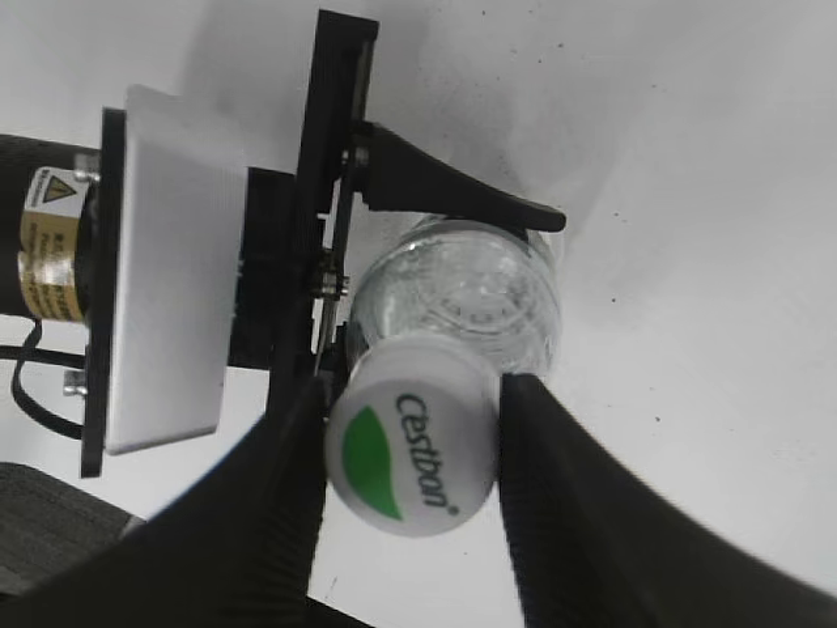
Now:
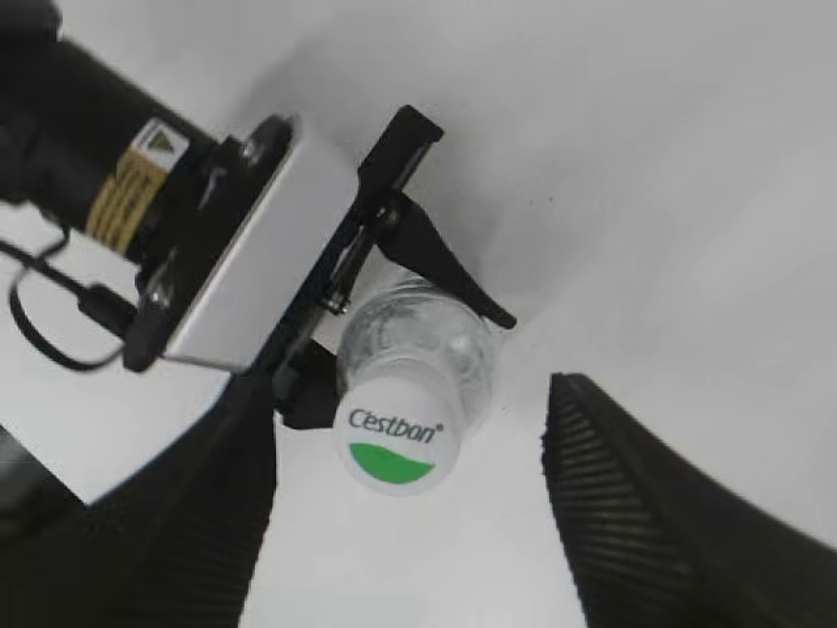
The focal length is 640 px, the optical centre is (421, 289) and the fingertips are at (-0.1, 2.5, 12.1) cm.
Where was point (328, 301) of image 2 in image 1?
[321, 288]
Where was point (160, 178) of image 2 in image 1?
[71, 228]
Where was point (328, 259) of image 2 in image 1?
[298, 239]
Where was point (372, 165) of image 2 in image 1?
[313, 101]
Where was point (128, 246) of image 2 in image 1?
[81, 312]
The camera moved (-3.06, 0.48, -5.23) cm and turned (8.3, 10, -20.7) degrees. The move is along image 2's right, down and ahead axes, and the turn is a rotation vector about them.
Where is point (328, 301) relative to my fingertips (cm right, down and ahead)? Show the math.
Match in image 1: (321, 288)
Lens distortion: small
With the camera's turn undone = (321, 288) rotated by (-8.3, -10, 20.7) degrees = (194, 323)
Parallax in x = 194 - 328 = -134 px
Pixels from centre = 194 - 421 = -227 px
Depth = (focal length * move right - pixels from centre * move ahead) / parallax = (640 * (-3.06) - (-227) * (-5.23)) / (-134) = (-1958.4 - 1187.21) / (-134) = -3145.61 / (-134) = 23.5 cm
Right of the camera = (x - centre x) * depth / focal length = (328 - 421) * 23.5 / 640 = -3.4 cm
Down from the camera = (y - centre y) * depth / focal length = (301 - 289) * 23.5 / 640 = 0.4 cm
Offset = (right, down, depth) - fingertips = (-3.4, 0.4, 23.5) - (-0.1, 2.5, 12.1) = (-3.3, -2.1, 11.4) cm
Would closing now pinch that exact spot? no
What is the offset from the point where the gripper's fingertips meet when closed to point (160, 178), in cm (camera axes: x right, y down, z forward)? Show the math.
Match in image 1: (71, 228)
Lens distortion: small
With the camera's turn undone = (71, 228) rotated by (-8.3, -10, 20.7) degrees = (-46, 165)
Parallax in x = -46 - 160 = -206 px
Pixels from centre = -46 - 421 = -467 px
Depth = (focal length * move right - pixels from centre * move ahead) / parallax = (640 * (-3.06) - (-467) * (-5.23)) / (-206) = (-1958.4 - 2442.41) / (-206) = -4400.81 / (-206) = 21.4 cm
Right of the camera = (x - centre x) * depth / focal length = (160 - 421) * 21.4 / 640 = -8.7 cm
Down from the camera = (y - centre y) * depth / focal length = (178 - 289) * 21.4 / 640 = -3.7 cm
Offset = (right, down, depth) - fingertips = (-8.7, -3.7, 21.4) - (-0.1, 2.5, 12.1) = (-8.6, -6.2, 9.3) cm
Would closing now pinch that exact spot? no
